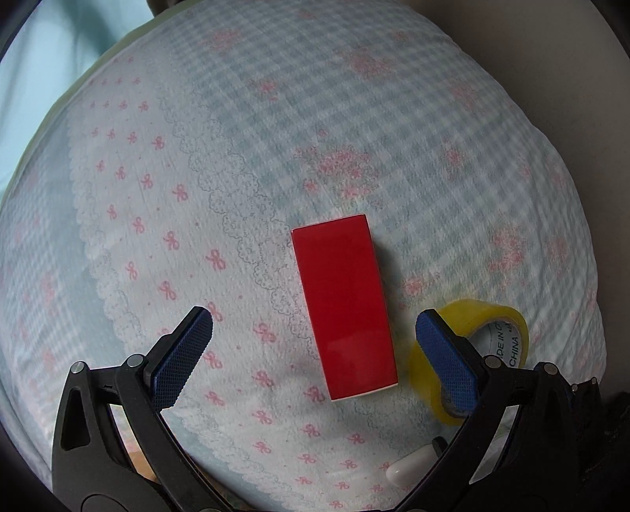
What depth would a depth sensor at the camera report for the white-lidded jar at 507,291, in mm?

There isn't a white-lidded jar in this view.

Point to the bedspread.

394,118

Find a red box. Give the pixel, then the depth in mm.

345,305, 121 mm

